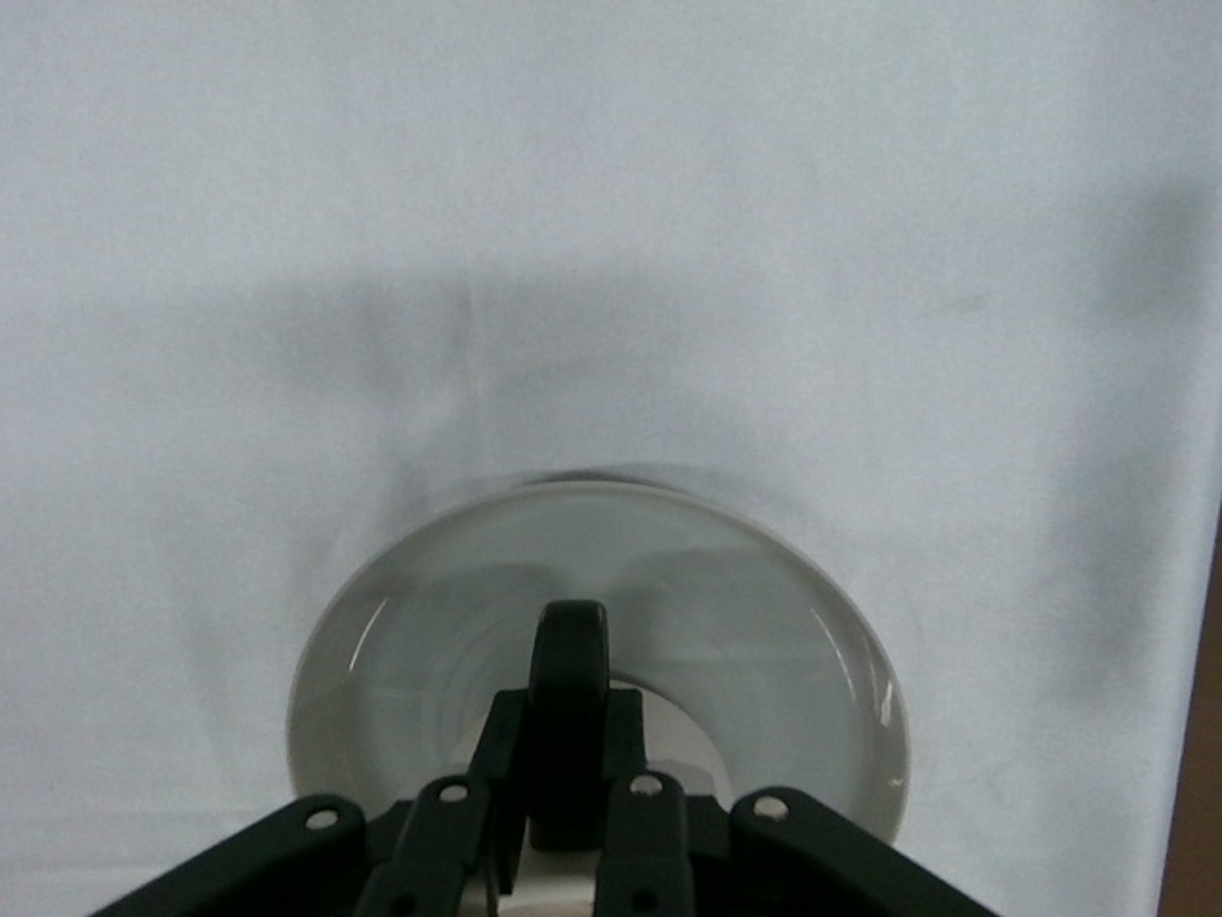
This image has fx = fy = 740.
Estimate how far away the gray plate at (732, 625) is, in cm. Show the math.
Actual span ≈ 17.1 cm
Opposite edges: (312, 638), (888, 666)
Span in pixels = sqrt((888 - 312)^2 + (666 - 638)^2) = 577 px
Distance from the camera = focal length * actual span / span in pixels = 740 * 17.1 / 577 = 21.9 cm
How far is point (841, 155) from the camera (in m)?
0.187
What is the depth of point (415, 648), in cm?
22.3
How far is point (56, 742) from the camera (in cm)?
25.0
